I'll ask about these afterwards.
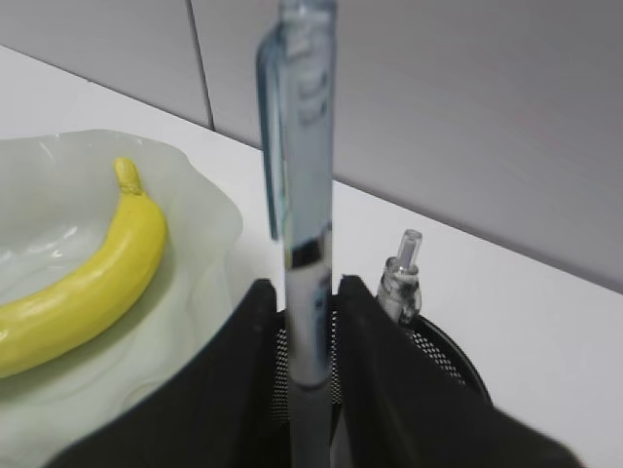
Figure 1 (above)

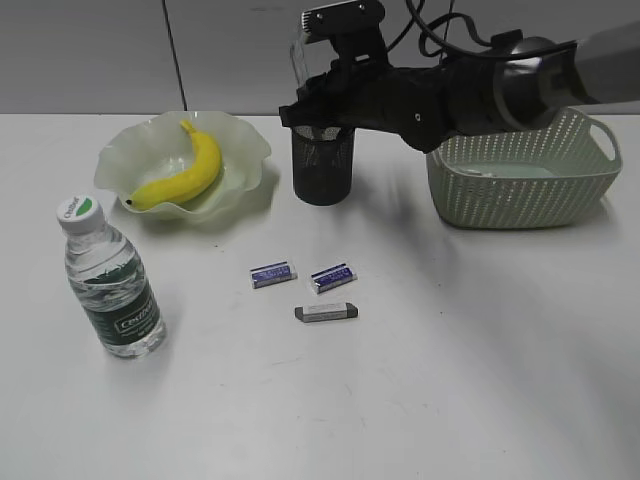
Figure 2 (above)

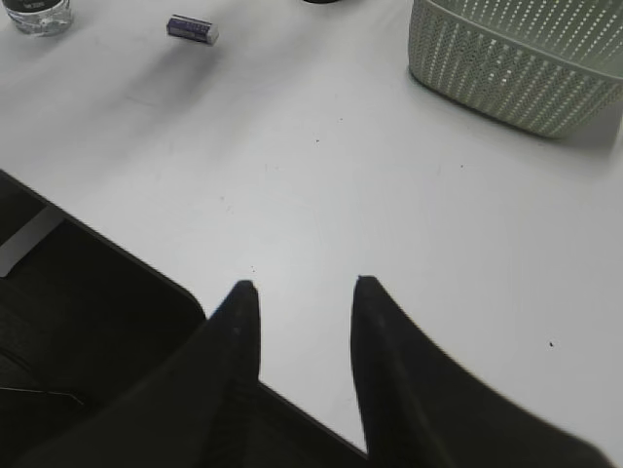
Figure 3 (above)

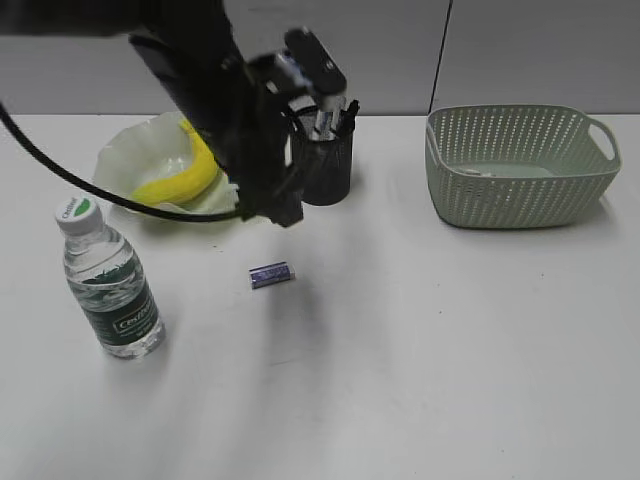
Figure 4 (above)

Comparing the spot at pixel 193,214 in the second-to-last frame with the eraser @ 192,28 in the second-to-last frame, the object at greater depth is the eraser @ 192,28 in the second-to-last frame.
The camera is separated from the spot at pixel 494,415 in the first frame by sixty-six millimetres.
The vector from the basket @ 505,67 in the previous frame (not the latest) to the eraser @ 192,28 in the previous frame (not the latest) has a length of two hundred ninety-three millimetres.
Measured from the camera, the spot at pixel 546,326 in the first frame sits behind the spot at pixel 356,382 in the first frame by one hundred fifty-five millimetres.
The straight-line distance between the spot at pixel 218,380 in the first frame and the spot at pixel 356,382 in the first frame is thirty-three millimetres.
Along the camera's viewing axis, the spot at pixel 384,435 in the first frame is seventy millimetres out.
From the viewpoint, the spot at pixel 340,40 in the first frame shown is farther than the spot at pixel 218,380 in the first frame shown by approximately one hundred eighty-four millimetres.
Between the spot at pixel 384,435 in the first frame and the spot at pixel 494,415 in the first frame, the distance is sixteen millimetres.
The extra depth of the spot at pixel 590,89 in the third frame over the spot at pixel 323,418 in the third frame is eighty millimetres.
